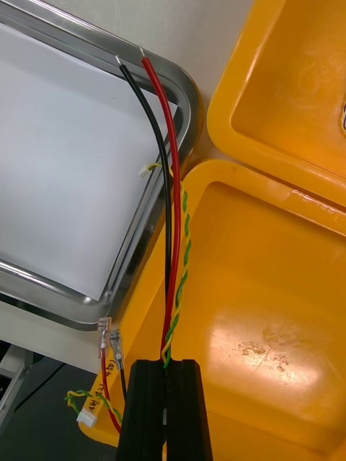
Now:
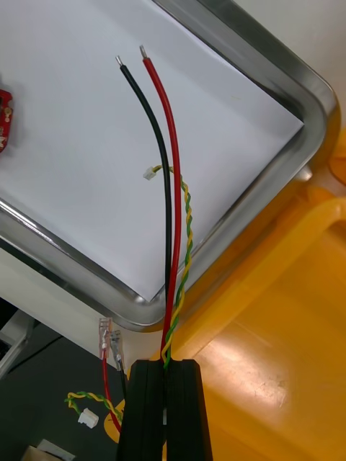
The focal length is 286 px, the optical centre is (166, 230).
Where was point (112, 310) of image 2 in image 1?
[63, 316]
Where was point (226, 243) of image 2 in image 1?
[142, 229]
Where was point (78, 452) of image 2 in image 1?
out of view
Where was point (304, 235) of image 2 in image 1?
[186, 204]
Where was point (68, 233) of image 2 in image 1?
[10, 254]
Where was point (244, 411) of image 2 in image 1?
[221, 387]
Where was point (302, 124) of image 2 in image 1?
[176, 106]
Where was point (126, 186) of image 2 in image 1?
[47, 199]
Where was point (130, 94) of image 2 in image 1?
[25, 116]
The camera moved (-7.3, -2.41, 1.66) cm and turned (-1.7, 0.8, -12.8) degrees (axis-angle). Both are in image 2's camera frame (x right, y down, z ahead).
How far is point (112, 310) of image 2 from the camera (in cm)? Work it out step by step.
Same point in image 1: (63, 316)
Lens distortion: small
With the camera's turn undone = (63, 316) rotated by (1.7, -0.8, 12.8) degrees = (44, 282)
Disparity in x = 44 - 112 = -68 px
Pixels from centre = 44 - 166 = -122 px
Depth = (focal length · move right - pixels from centre · move ahead) / disparity = (286 · (-7.3) - (-122) · 1.66) / (-68) = (-2087.8 - (-202.52)) / (-68) = -1885.28 / (-68) = 27.7 cm
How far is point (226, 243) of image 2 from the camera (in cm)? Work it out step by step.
Same point in image 1: (142, 229)
Lens distortion: small
With the camera's turn undone = (142, 229) rotated by (1.7, -0.8, 12.8) degrees = (140, 215)
Disparity in x = 140 - 226 = -86 px
Pixels from centre = 140 - 166 = -26 px
Depth = (focal length · move right - pixels from centre · move ahead) / disparity = (286 · (-7.3) - (-26) · 1.66) / (-86) = (-2087.8 - (-43.16)) / (-86) = -2044.64 / (-86) = 23.8 cm
